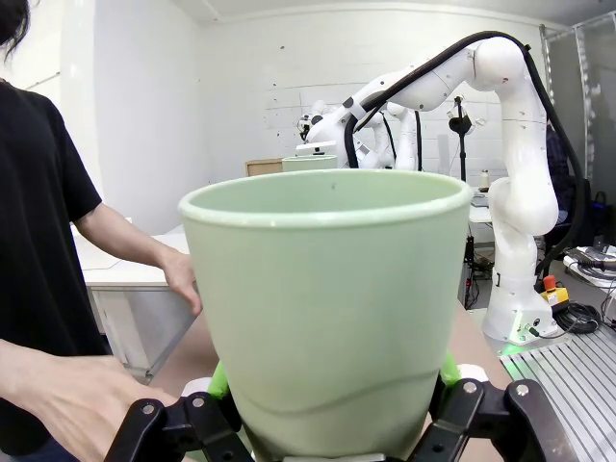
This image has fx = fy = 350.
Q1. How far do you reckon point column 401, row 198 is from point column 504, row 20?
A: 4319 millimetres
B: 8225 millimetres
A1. A

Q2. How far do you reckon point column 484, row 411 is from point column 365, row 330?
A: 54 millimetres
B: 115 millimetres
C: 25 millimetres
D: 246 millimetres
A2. A

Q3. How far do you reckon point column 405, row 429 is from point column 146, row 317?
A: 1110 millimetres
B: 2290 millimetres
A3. B

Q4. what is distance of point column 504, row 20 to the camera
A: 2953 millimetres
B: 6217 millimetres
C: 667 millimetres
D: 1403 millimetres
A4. A

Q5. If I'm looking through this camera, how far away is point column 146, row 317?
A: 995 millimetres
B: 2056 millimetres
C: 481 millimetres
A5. B

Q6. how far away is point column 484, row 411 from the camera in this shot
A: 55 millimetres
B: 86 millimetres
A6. B

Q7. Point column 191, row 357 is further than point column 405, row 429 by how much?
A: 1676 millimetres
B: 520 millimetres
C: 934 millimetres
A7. B

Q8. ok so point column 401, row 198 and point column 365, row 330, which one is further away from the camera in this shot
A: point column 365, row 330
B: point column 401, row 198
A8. B

